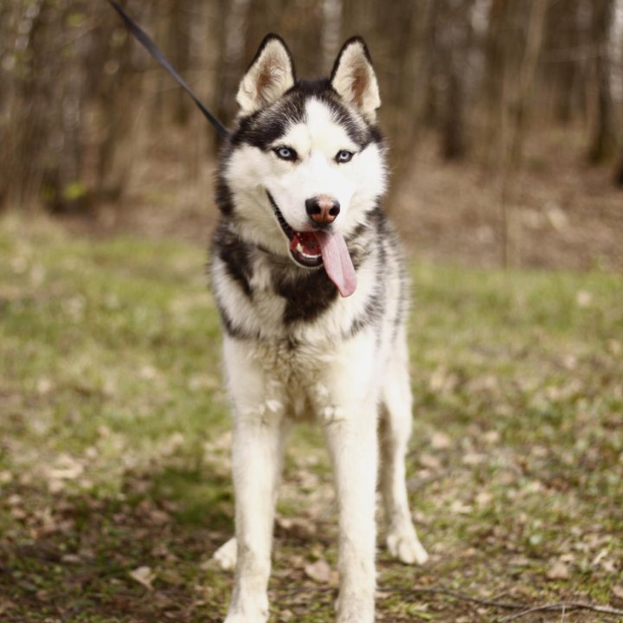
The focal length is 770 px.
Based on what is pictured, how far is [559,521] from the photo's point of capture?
399cm

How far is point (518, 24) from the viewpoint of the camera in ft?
43.7

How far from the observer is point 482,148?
1855 cm

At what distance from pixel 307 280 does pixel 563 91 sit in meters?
27.2

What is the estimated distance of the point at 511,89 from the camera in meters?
10.9

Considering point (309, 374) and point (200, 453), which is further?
point (200, 453)

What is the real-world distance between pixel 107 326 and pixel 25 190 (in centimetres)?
557

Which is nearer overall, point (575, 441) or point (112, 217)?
point (575, 441)

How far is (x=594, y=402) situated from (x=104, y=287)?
4.86m

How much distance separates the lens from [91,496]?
14.1 ft

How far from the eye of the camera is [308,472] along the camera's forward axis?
479 centimetres

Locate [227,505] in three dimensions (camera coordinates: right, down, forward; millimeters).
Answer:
(-485, 1117, 4410)

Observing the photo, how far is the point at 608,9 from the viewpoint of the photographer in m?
15.3

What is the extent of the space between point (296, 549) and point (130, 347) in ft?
10.4

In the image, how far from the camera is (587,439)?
15.8 feet

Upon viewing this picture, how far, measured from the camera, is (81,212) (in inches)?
521

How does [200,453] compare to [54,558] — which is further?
[200,453]

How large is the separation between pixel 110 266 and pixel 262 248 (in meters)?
6.62

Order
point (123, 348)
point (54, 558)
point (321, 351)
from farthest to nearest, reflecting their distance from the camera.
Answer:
point (123, 348) → point (54, 558) → point (321, 351)

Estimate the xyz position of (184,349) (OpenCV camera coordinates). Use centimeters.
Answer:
(-110, 33, 664)

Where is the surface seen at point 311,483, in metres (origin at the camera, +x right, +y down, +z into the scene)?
(0.00, 1.04, 4.65)

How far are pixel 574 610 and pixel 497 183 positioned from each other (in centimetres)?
1241

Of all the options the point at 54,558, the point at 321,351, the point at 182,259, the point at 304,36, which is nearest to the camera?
the point at 321,351
